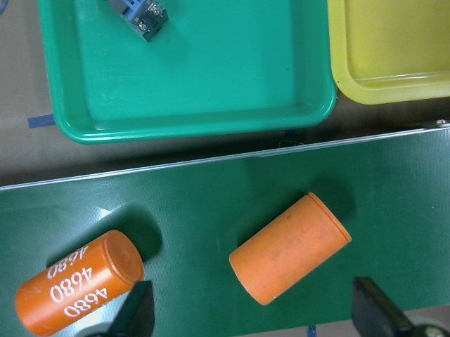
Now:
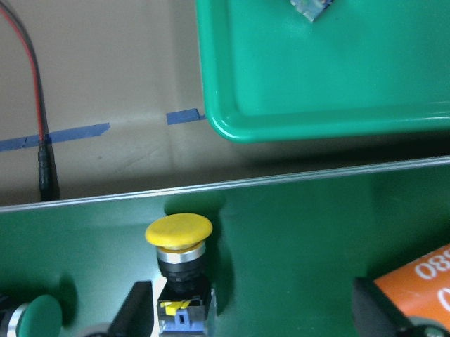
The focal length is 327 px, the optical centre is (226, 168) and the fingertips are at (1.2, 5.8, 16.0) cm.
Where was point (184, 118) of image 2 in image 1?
[44, 122]
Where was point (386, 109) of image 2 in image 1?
[209, 115]
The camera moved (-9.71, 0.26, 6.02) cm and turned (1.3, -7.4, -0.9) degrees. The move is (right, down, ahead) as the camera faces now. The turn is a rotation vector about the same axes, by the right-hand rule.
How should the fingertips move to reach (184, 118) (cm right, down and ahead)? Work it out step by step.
In image 1: (44, 122)
Lens distortion: small
Without the rotation = (44, 122) rotated by (-1.3, 7.4, 0.9) degrees = (97, 130)
Parallax in x = 97 - 184 = -87 px
Pixels from centre = 97 - 226 = -129 px
Depth = (focal length * move right - pixels from centre * move ahead) / parallax = (327 * (-9.71) - (-129) * 6.02) / (-87) = (-3175.17 - (-776.58)) / (-87) = -2398.59 / (-87) = 27.6 cm
Right of the camera = (x - centre x) * depth / focal length = (184 - 226) * 27.6 / 327 = -3.5 cm
Down from the camera = (y - centre y) * depth / focal length = (118 - 168) * 27.6 / 327 = -4.2 cm
Offset = (right, down, depth) - fingertips = (-3.5, -4.2, 27.6) - (1.2, 5.8, 16.0) = (-4.7, -10.0, 11.6) cm
Between the fingers? no
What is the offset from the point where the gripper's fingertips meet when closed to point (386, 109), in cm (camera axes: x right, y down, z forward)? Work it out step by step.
In image 1: (209, 115)
Lens distortion: small
Without the rotation = (209, 115) rotated by (-1.3, 7.4, 0.9) degrees = (252, 123)
Parallax in x = 252 - 386 = -134 px
Pixels from centre = 252 - 226 = 26 px
Depth = (focal length * move right - pixels from centre * move ahead) / parallax = (327 * (-9.71) - 26 * 6.02) / (-134) = (-3175.17 - 156.52) / (-134) = -3331.69 / (-134) = 24.9 cm
Right of the camera = (x - centre x) * depth / focal length = (386 - 226) * 24.9 / 327 = 12.2 cm
Down from the camera = (y - centre y) * depth / focal length = (109 - 168) * 24.9 / 327 = -4.5 cm
Offset = (right, down, depth) - fingertips = (12.2, -4.5, 24.9) - (1.2, 5.8, 16.0) = (11.0, -10.3, 8.9) cm
Between the fingers? no
